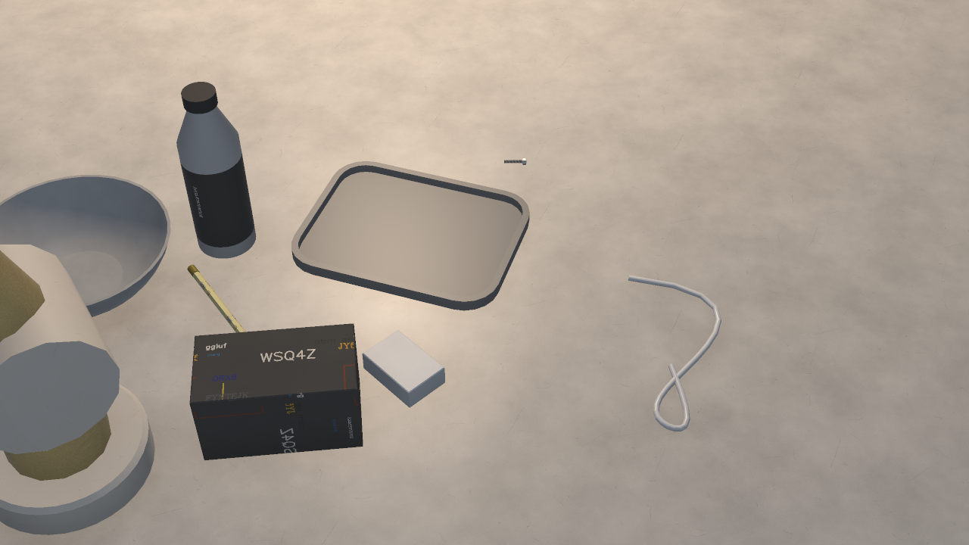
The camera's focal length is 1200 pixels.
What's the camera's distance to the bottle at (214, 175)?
The camera is 108.3cm from the bottle at (214, 175).
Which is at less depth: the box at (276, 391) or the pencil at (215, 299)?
Looks like the box.
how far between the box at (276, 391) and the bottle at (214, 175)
Close to 24.4cm.
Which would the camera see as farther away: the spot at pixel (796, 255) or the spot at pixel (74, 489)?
It would be the spot at pixel (796, 255).
